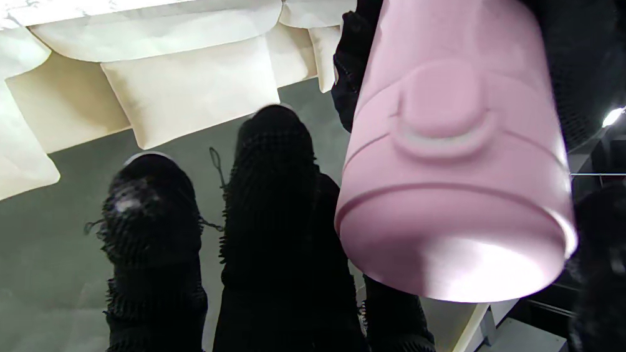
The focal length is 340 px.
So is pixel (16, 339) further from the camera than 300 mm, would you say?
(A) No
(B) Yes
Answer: B
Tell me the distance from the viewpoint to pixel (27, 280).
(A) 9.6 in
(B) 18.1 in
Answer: B
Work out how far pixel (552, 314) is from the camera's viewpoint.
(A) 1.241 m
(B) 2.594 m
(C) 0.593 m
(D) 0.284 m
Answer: B
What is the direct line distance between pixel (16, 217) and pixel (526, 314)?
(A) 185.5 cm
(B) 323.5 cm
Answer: B
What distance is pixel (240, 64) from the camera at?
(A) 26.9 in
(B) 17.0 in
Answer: A
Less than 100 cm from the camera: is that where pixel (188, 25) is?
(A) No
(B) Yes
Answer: B
